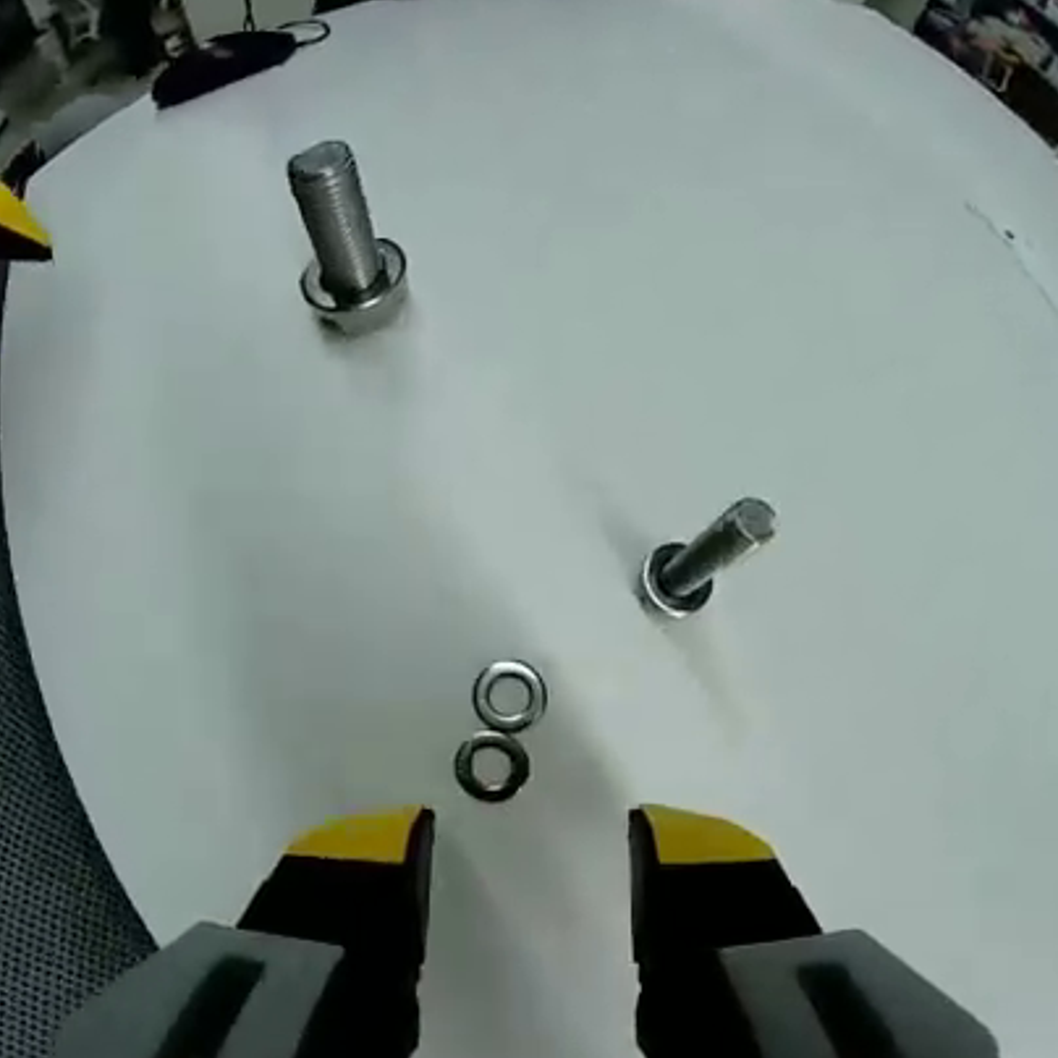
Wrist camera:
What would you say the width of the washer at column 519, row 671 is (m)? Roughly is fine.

The washer at column 519, row 671: about 0.02 m.

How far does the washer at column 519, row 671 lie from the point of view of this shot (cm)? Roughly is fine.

Depth: 15 cm.

